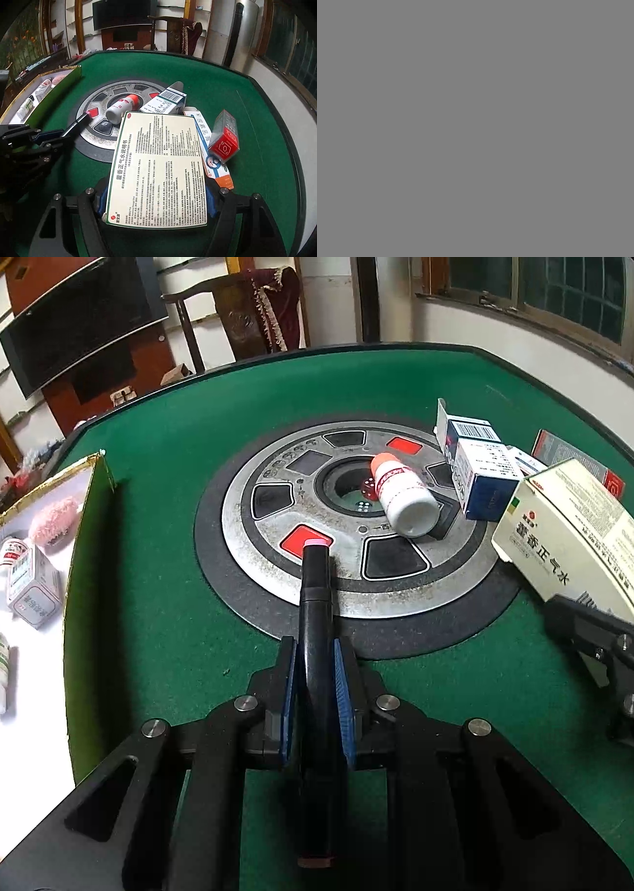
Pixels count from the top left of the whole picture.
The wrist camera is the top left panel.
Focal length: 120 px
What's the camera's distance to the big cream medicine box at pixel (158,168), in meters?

About 0.086 m from the camera.

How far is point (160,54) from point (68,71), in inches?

Estimated: 15.2 in.

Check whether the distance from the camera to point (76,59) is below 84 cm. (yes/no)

No.

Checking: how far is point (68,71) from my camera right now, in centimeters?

Roughly 28.0 cm.

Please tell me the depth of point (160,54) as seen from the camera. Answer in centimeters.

Somewhere near 46.4 cm.

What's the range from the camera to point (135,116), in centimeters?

Its depth is about 11.3 cm.

